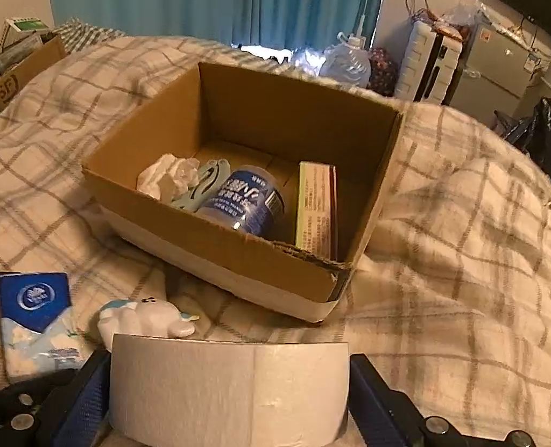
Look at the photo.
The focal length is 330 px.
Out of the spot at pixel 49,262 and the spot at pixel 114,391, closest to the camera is the spot at pixel 114,391.
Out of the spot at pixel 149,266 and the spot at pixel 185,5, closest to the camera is the spot at pixel 149,266.
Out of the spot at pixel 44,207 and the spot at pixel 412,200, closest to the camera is the spot at pixel 44,207.
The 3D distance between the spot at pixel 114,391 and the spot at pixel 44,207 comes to 247 millimeters.
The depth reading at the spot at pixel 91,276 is 246 millimeters.
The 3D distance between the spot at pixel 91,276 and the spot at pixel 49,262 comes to 40 millimeters.
